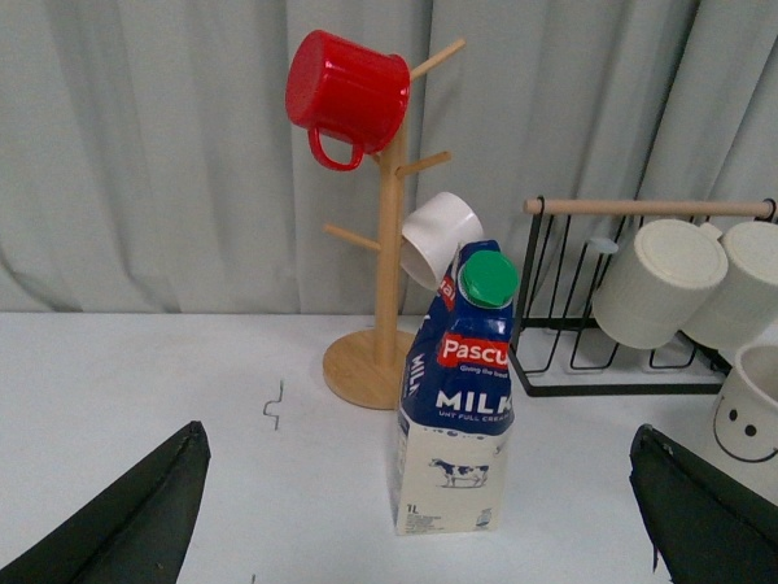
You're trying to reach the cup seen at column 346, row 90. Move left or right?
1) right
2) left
2
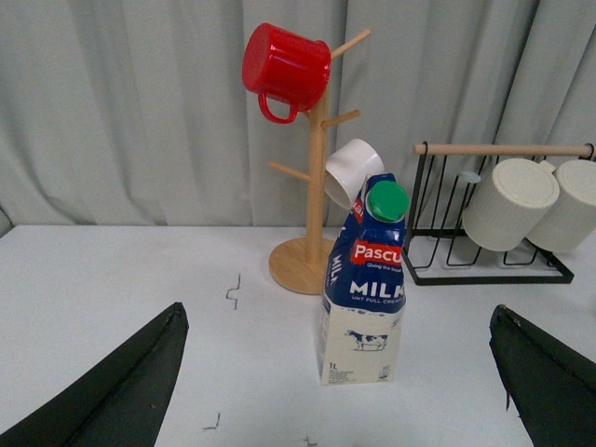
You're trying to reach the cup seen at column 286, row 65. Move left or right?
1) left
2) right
1
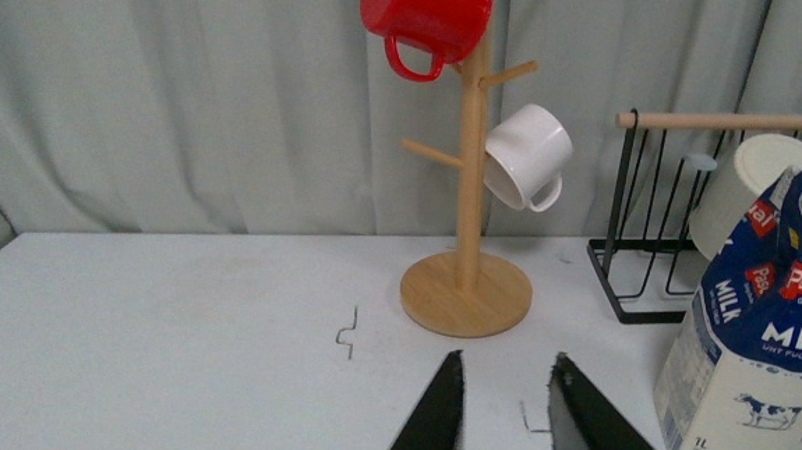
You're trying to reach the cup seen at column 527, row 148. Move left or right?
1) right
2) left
1
